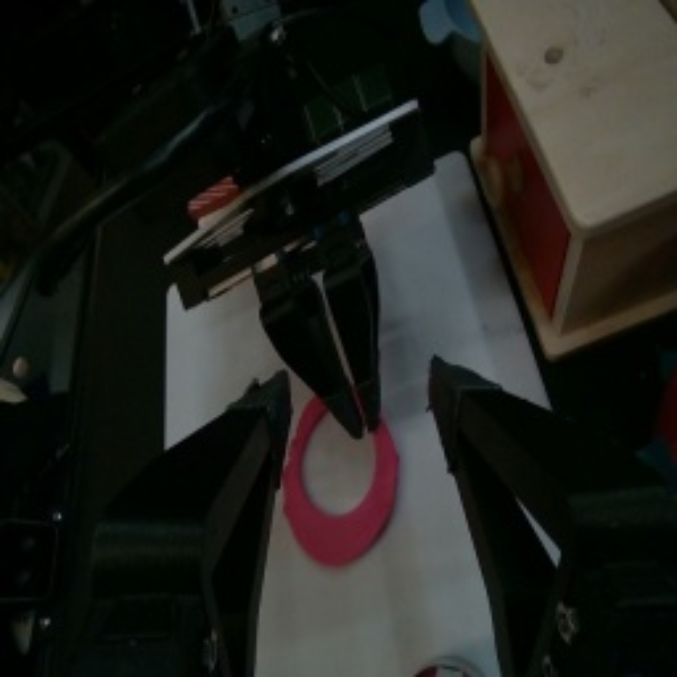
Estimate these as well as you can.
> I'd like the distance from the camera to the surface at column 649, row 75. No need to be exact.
I'd say 18 centimetres.
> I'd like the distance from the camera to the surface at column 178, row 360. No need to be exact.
I'd say 36 centimetres.
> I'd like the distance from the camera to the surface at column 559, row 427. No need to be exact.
I'd say 9 centimetres.
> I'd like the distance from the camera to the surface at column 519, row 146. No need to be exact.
I'd say 23 centimetres.
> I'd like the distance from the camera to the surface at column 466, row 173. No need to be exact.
I'd say 33 centimetres.
